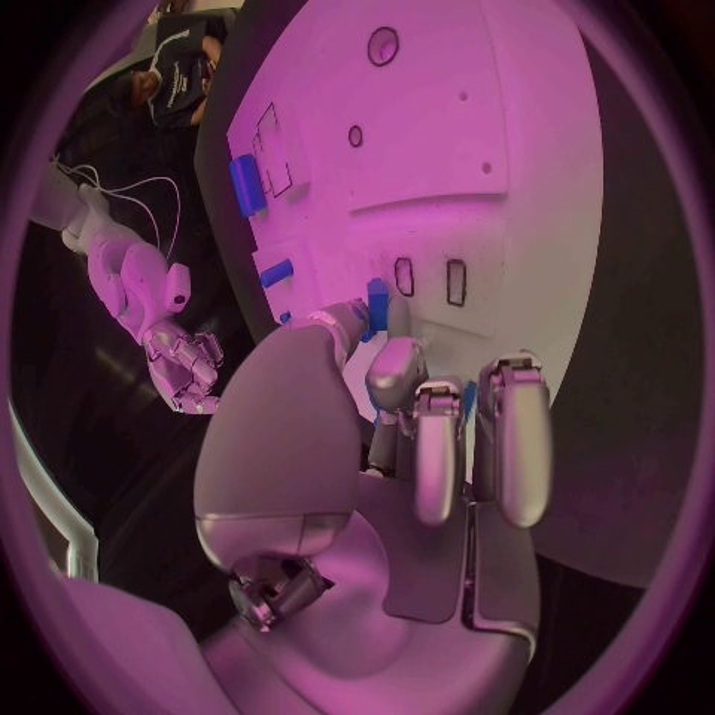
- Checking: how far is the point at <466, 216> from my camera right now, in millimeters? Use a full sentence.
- The point at <466, 216> lies at roughly 96 mm from the camera.
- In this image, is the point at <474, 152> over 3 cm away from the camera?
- yep
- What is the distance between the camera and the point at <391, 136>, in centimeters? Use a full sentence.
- The distance from the camera to the point at <391, 136> is 9.3 cm.
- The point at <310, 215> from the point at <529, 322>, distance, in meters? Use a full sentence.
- Between the point at <310, 215> and the point at <529, 322>, the distance is 0.197 m.
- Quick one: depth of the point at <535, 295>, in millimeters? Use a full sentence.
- Seen from the camera, the point at <535, 295> lies at a depth of 89 mm.
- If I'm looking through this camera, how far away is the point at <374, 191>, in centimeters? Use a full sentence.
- Measured from the camera, the point at <374, 191> is 11.8 cm away.
